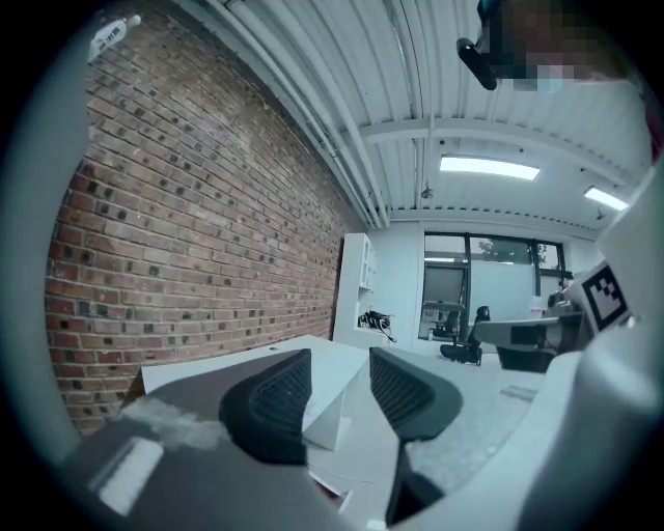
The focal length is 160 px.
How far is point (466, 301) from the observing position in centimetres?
232.5

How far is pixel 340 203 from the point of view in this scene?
1915 mm

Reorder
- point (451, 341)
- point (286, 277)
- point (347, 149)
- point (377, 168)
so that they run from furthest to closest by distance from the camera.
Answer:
1. point (451, 341)
2. point (377, 168)
3. point (347, 149)
4. point (286, 277)

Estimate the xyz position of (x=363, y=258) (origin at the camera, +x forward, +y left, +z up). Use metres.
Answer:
(1.809, -0.330, 0.112)

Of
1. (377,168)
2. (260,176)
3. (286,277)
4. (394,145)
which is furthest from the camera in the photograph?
(377,168)

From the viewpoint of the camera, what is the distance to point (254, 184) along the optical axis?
0.804 metres

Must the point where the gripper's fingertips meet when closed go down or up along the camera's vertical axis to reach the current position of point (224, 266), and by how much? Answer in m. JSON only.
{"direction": "up", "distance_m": 0.065}

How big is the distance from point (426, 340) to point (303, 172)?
3.106 meters

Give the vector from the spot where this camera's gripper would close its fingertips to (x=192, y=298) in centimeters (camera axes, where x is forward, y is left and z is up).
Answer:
(43.8, 64.5, -8.0)

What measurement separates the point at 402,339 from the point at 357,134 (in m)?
2.910

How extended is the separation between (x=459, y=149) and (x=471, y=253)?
2.001m

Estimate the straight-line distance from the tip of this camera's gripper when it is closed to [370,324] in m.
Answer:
1.795

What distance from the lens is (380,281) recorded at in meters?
2.753

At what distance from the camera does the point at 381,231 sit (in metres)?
2.943

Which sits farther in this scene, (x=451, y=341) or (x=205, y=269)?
(x=451, y=341)

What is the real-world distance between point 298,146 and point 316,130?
22.4cm

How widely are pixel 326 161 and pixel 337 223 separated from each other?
72.7 centimetres

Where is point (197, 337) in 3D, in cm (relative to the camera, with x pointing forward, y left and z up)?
(55.5, 64.4, -32.5)

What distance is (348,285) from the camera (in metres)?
1.779

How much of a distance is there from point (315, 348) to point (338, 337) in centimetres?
72.7

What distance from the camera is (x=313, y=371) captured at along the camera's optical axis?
719 millimetres

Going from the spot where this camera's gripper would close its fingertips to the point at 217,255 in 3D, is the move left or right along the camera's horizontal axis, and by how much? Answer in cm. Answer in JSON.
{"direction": "left", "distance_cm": 58.3}

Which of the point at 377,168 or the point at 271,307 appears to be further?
the point at 377,168

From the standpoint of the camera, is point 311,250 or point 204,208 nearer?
point 204,208

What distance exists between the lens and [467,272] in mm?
2416

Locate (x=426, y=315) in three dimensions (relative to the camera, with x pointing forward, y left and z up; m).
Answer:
(2.613, -1.705, -0.888)

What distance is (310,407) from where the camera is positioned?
44.9 cm
